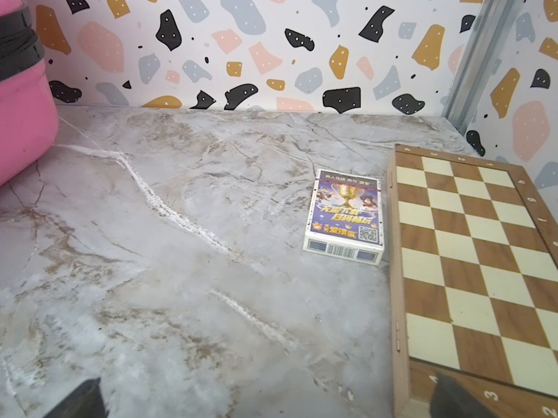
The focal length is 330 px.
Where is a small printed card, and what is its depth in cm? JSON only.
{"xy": [344, 218], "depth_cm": 26.4}
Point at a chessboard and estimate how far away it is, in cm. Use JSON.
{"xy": [502, 320], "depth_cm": 18.8}
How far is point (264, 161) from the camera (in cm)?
35.6
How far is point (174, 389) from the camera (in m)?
0.182
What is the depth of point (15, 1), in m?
0.267
